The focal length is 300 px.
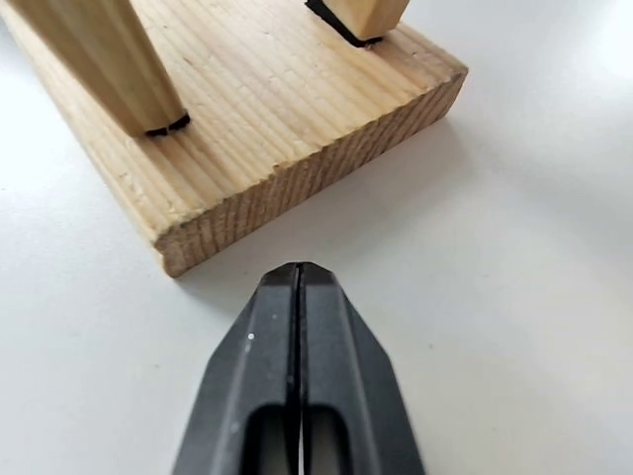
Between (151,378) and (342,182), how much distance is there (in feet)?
0.314

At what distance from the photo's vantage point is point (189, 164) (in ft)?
0.314

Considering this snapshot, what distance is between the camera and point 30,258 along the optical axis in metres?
0.099

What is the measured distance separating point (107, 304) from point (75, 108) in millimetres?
69

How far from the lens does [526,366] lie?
3.97 inches

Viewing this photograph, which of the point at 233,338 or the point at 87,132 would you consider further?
the point at 87,132

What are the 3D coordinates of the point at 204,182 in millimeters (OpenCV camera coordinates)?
(-33, -22, 93)

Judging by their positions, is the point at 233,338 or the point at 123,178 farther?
the point at 123,178

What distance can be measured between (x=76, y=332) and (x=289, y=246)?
0.071 m

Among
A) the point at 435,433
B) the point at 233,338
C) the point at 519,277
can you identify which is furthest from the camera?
the point at 519,277

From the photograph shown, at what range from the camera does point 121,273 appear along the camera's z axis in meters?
0.100

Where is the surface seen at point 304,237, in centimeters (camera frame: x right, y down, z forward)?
(-0.3, -0.6, 11.1)

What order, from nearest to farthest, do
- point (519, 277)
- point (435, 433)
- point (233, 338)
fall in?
point (233, 338) → point (435, 433) → point (519, 277)

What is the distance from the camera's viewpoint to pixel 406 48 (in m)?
0.135

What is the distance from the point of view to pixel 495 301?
4.32 inches

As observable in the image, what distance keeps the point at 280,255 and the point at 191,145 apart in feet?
0.153

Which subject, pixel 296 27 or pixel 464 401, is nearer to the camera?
pixel 464 401

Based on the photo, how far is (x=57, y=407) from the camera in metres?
0.082

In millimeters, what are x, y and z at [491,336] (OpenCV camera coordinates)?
(62, 29, 104)

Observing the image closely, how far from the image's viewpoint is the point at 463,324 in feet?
0.344

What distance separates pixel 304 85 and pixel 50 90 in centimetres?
9.2

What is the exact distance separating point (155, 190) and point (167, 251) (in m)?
0.019

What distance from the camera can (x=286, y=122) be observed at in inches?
4.24
